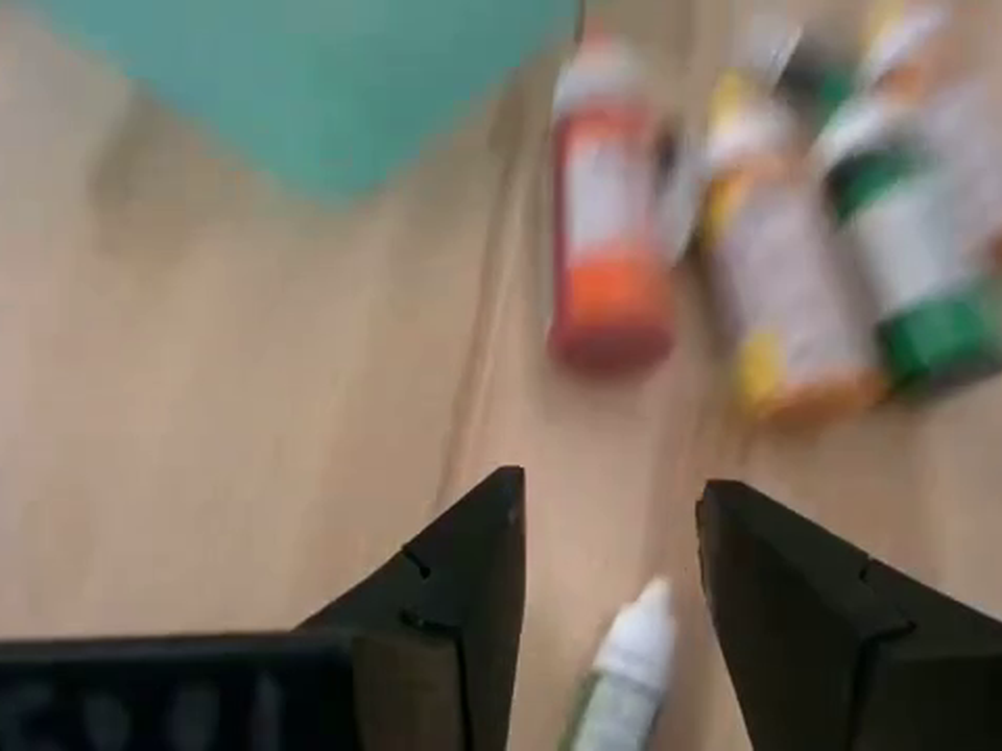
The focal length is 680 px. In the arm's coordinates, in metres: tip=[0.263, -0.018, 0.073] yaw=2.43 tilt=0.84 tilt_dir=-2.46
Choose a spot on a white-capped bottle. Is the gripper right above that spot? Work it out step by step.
White-capped bottle: at (621, 668)
Spot straight below the gripper: (546, 585)
Error right in the image ≈ 0.018 m
Error up in the image ≈ -0.020 m
Image right, in the arm's axes = (cos(yaw), sin(yaw)) = (cos(2.43), sin(2.43)) = (-0.757, 0.653)
Image up, in the arm's axes = (-sin(yaw), cos(yaw)) = (-0.653, -0.757)
Move = error right * image right + error up * image up = 0.018 * (-0.757, 0.653) + (-0.020) * (-0.653, -0.757) = (-0.001, 0.027) m
Goal = tip + move = (0.263, -0.018) + (-0.001, 0.027) = (0.262, 0.009) m
Length of the move = sqrt((-0.001)^2 + 0.027^2) = 0.027 m
Lined up (within 0.02 m)? 0.027 >= 0.02, so no
